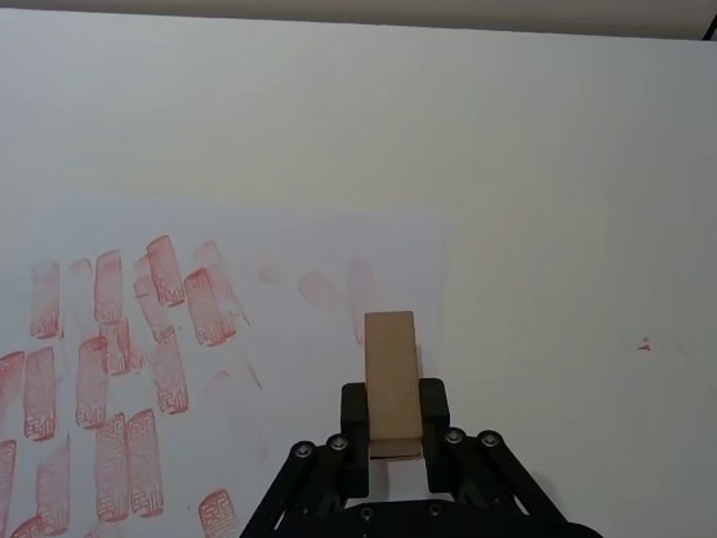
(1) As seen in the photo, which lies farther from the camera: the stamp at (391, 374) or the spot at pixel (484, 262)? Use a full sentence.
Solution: Between the stamp at (391, 374) and the spot at pixel (484, 262), the object deeper in the scene is the spot at pixel (484, 262).
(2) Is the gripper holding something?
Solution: Yes, it is
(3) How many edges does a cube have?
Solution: Twelve edges
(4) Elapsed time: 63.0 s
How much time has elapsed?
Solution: The elapsed time is 63.0 seconds.
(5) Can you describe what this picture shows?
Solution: A black robotic gripper holds a tan rectangular block over a white surface, next to a sheet of paper covered in reddish stamped marks.
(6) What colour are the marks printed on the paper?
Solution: Red
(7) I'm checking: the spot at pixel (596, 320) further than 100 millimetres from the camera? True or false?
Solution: True
